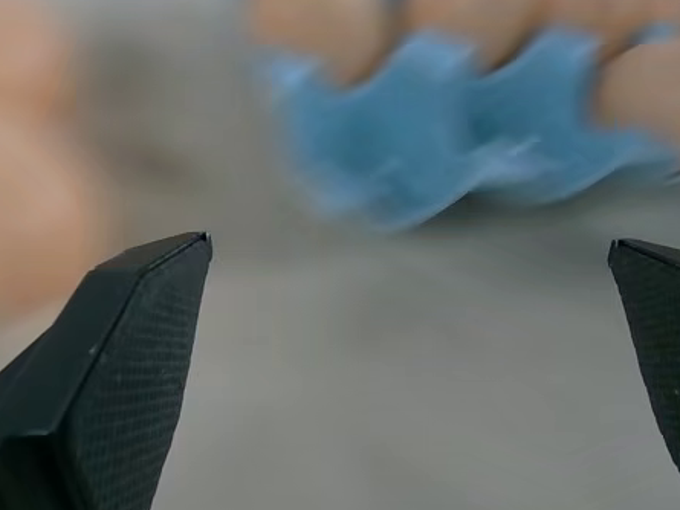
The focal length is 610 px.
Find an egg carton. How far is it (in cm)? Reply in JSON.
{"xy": [388, 150], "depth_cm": 17.2}
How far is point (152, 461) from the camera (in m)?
0.07
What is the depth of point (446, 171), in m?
0.16
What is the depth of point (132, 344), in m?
0.07
